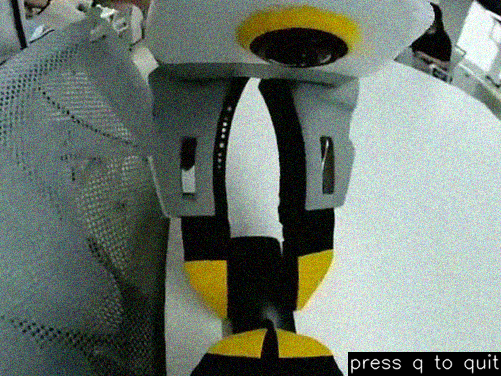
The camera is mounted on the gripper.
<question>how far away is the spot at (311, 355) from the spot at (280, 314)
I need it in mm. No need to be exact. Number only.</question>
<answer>58</answer>
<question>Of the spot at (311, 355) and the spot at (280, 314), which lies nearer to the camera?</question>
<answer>spot at (311, 355)</answer>
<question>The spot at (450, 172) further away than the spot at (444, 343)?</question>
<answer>Yes</answer>
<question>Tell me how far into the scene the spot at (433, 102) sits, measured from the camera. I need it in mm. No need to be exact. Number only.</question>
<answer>438</answer>
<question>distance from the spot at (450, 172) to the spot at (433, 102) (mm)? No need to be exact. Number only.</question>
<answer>304</answer>
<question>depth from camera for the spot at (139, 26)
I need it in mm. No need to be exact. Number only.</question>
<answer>2558</answer>
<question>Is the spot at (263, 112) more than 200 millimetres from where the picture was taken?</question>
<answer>Yes</answer>
